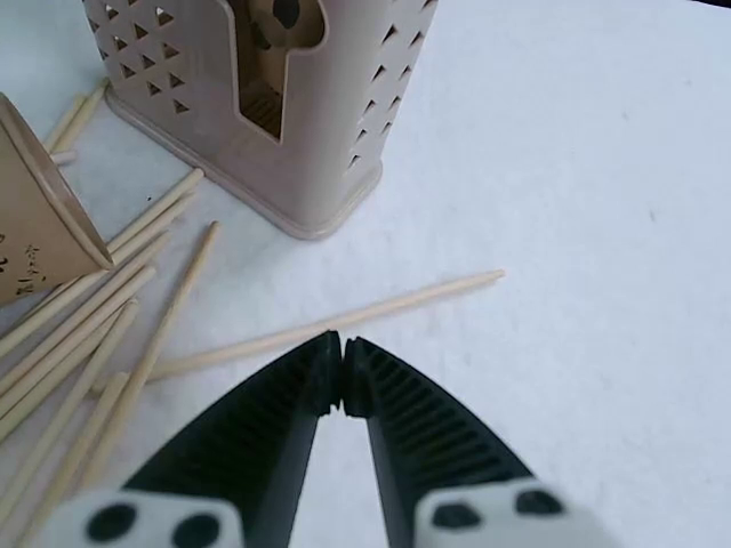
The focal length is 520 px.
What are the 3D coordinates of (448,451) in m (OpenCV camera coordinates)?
(0.016, 0.032, 0.092)

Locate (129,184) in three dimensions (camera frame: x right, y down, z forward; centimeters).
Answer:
(-11.1, -4.1, 25.4)

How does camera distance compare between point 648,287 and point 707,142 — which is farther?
point 707,142

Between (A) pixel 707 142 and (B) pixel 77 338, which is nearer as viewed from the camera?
(B) pixel 77 338

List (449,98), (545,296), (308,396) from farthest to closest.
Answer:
(449,98), (545,296), (308,396)

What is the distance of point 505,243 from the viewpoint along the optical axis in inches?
10.87

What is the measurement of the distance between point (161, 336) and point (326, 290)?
0.246 feet

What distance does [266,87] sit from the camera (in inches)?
7.56

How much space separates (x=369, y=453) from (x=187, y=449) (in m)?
0.137

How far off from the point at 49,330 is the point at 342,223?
0.450ft

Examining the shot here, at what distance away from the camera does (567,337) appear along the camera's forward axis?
0.258 metres

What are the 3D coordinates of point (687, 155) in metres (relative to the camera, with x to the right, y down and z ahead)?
(0.209, -0.071, 0.331)

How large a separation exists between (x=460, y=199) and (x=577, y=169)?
0.080 metres

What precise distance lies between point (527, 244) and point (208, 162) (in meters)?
0.170

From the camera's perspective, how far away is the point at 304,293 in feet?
0.799

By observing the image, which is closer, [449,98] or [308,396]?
[308,396]

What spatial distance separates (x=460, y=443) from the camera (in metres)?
0.094

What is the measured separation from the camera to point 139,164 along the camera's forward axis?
25.9 cm

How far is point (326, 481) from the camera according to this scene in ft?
0.686

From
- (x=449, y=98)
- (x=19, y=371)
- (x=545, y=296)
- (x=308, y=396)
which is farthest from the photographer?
(x=449, y=98)

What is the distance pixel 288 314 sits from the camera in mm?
238

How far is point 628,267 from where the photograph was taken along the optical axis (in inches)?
11.15

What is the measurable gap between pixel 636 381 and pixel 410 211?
13.9cm
